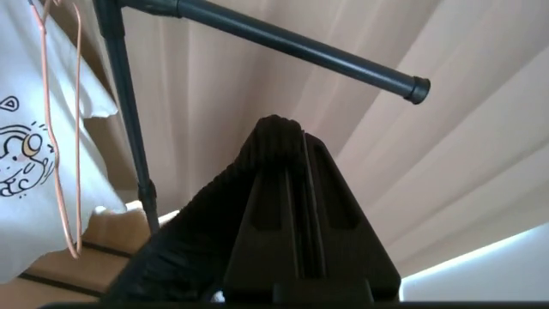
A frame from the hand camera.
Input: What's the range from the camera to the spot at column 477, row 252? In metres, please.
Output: 0.968
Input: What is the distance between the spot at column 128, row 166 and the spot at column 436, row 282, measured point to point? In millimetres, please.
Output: 1284
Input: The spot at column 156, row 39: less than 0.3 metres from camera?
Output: no
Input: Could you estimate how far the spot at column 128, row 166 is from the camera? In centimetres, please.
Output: 102.1
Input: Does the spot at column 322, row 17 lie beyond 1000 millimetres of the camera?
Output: no
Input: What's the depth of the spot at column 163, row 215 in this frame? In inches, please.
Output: 51.1
